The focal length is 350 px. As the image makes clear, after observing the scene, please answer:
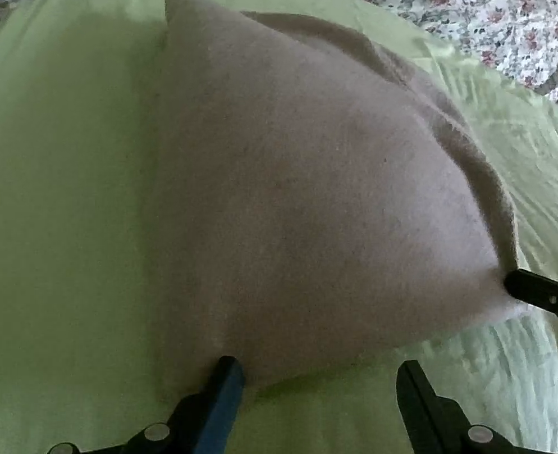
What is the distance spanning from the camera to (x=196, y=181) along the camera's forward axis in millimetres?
155

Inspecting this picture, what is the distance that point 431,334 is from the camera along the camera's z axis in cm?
14.6

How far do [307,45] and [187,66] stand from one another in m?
0.091

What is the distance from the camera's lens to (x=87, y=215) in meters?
0.160

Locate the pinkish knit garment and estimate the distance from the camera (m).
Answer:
[315,213], 0.150 m

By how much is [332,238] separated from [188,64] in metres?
0.135

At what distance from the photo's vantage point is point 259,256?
13.9 cm

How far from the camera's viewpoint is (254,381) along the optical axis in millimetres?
125

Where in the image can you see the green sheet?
[17, 213]

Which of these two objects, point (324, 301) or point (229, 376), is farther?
point (324, 301)

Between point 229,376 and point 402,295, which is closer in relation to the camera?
point 229,376

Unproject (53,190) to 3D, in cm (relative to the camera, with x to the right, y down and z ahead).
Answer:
(-12.6, -2.5, 16.3)

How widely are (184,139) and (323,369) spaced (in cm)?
12.9

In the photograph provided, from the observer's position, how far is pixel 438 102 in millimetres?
247

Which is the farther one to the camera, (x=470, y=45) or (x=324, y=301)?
(x=470, y=45)

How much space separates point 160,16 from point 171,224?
27.1 cm

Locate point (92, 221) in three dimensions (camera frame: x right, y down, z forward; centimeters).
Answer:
(-9.5, -0.6, 15.9)

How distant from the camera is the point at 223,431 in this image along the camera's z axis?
0.280 ft

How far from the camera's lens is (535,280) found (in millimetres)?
163
